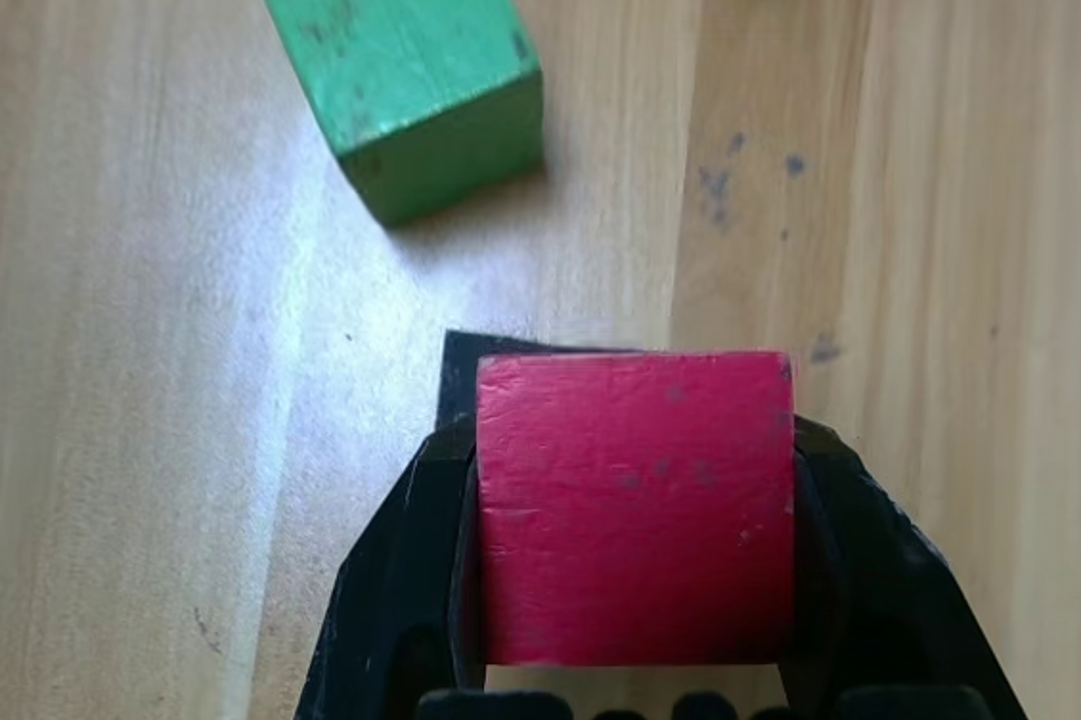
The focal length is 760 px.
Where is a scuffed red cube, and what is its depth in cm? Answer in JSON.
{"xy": [636, 508], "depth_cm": 9.4}
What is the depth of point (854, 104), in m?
0.169
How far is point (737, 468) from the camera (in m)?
0.094
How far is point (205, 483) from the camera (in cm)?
15.8
